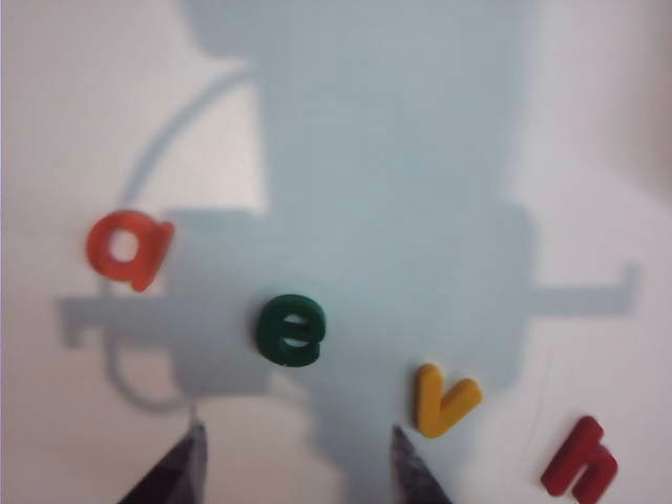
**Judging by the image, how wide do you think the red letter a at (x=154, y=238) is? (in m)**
About 0.022 meters

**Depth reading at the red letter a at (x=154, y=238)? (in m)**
About 0.142 meters

